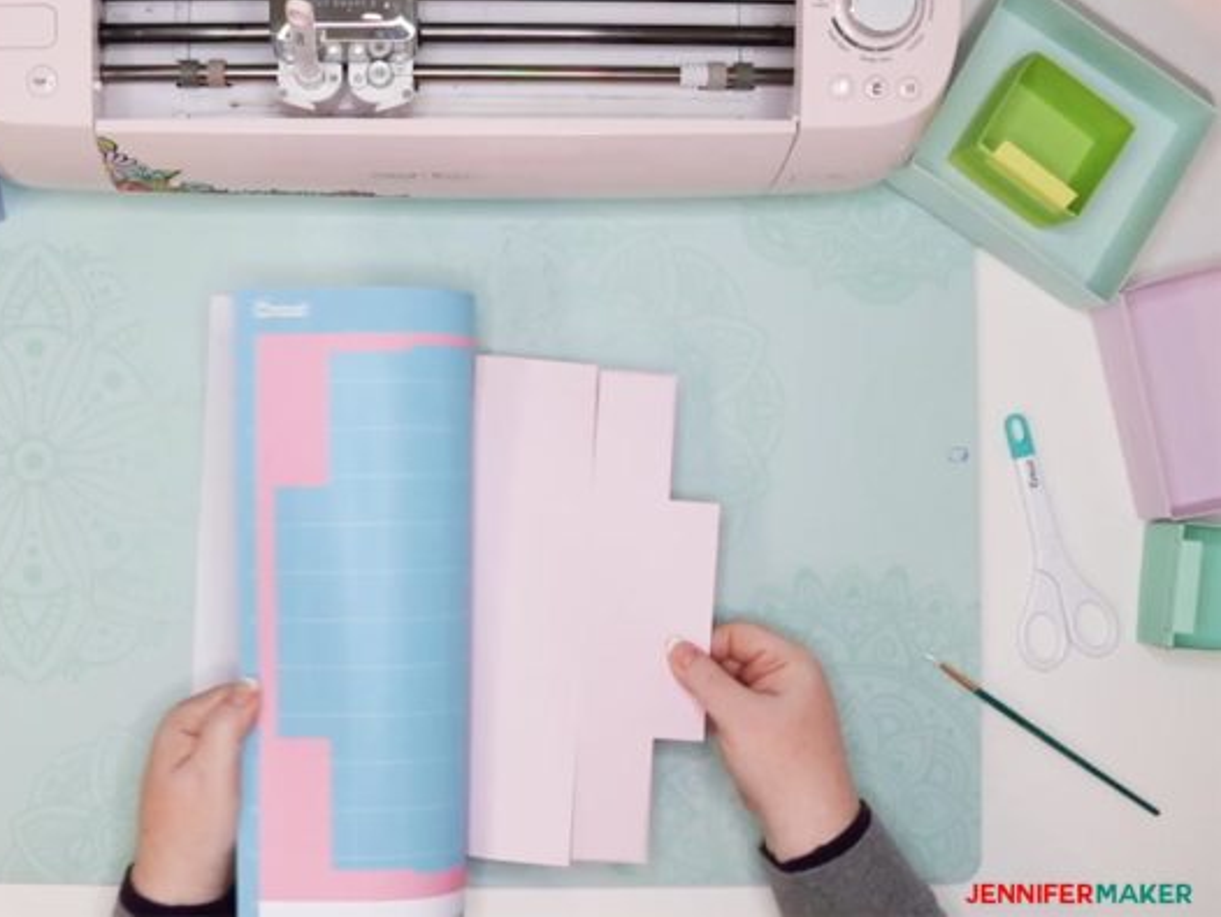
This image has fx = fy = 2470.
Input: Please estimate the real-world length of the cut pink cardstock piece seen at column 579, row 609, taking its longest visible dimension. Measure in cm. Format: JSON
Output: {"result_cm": 27}
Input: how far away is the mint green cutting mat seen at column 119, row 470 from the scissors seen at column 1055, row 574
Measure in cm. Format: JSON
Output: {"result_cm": 51}
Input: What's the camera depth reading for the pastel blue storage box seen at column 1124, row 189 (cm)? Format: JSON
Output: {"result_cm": 133}
